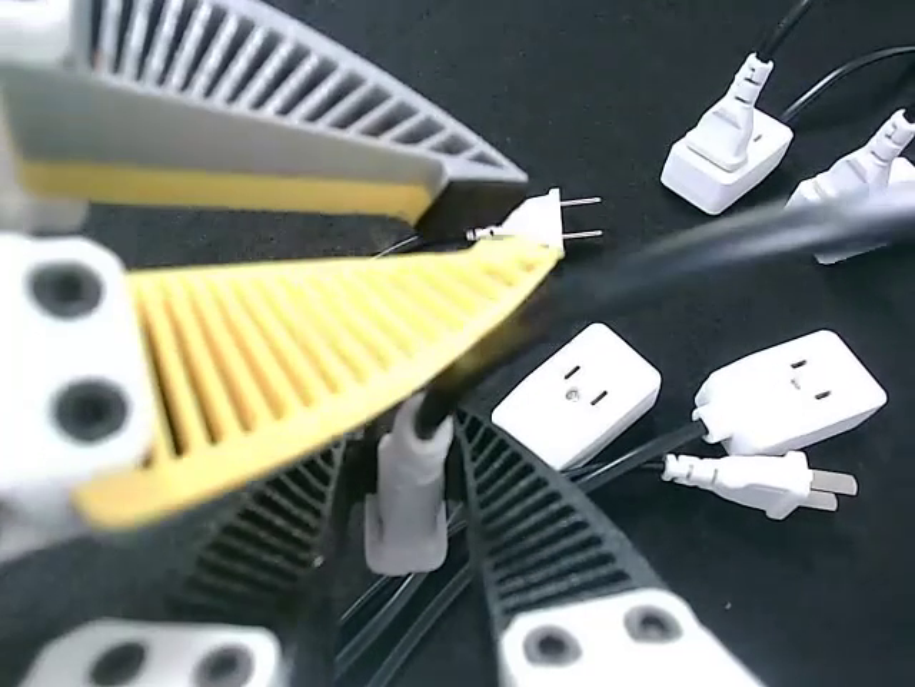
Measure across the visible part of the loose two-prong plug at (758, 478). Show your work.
Actual size ≈ 1.6 cm
Endpoints: (758, 455), (760, 509)
Apparent size = sqrt((760 - 758)^2 + (509 - 455)^2) = 54 px
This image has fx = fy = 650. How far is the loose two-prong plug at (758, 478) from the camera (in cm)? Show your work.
Depth = focal length * actual size / apparent size = 650 * 1.6 / 54 = 19.3 cm
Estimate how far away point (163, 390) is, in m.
0.07
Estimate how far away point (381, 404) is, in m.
0.07
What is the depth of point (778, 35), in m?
0.22
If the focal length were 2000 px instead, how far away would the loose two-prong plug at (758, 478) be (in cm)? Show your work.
Depth = focal length * actual size / apparent size = 2000 * 1.6 / 54 = 59.3 cm
